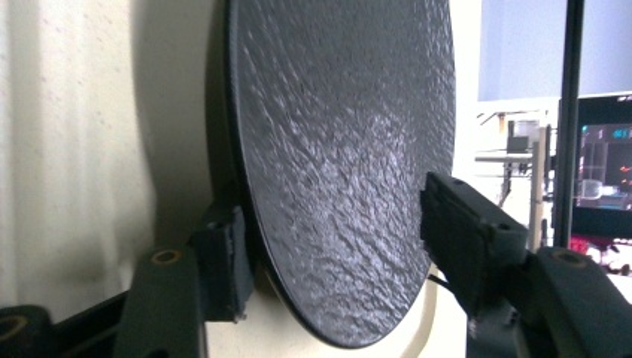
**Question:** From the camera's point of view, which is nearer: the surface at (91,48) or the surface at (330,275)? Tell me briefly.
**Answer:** That's the surface at (91,48).

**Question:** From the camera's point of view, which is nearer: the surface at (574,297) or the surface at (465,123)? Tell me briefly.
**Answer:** That's the surface at (574,297).

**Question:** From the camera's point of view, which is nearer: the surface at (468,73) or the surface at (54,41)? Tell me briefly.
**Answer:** That's the surface at (54,41).

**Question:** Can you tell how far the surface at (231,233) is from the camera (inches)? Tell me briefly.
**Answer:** It's 2.7 inches away.

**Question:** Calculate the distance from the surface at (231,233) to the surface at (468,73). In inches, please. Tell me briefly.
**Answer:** They're about 15.8 inches apart.

